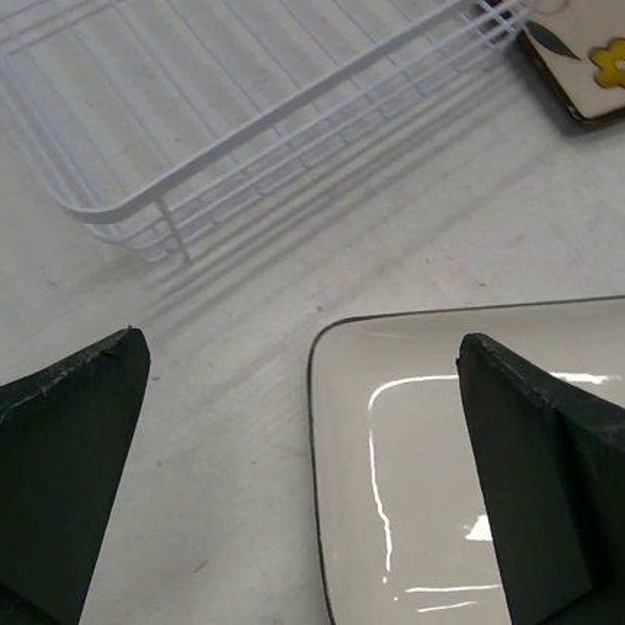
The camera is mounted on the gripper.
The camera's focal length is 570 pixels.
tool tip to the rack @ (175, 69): 0.284 metres
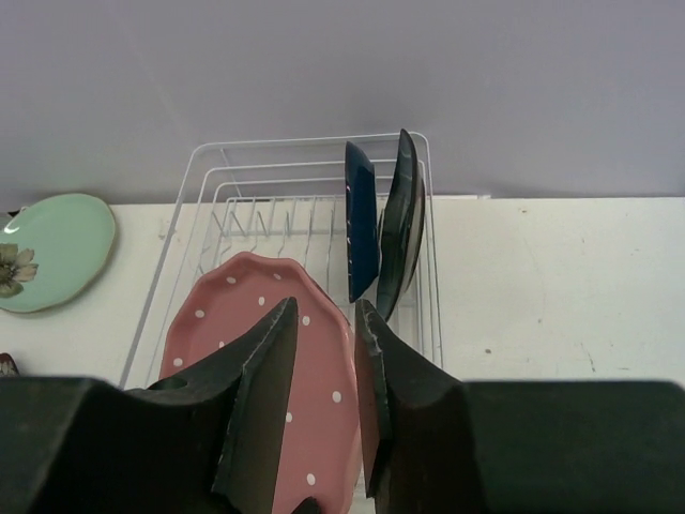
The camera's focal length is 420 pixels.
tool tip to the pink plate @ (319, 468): 0.136 metres
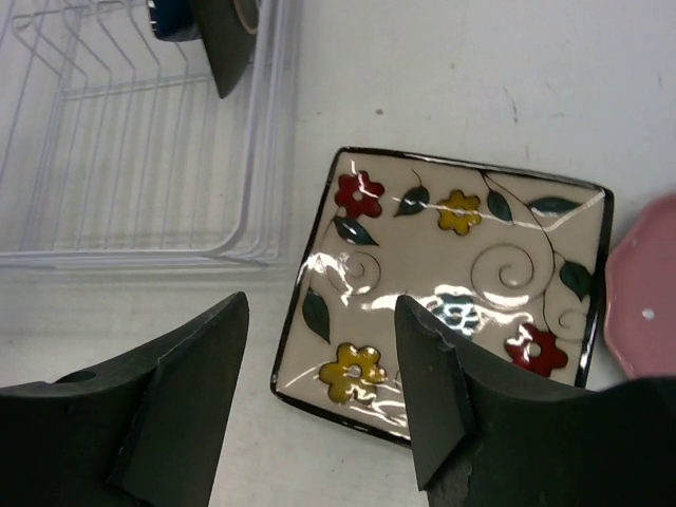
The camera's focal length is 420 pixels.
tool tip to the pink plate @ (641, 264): 0.251 metres
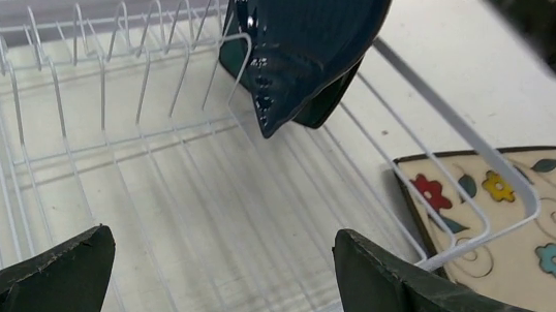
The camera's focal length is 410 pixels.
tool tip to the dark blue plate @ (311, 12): 0.205 metres
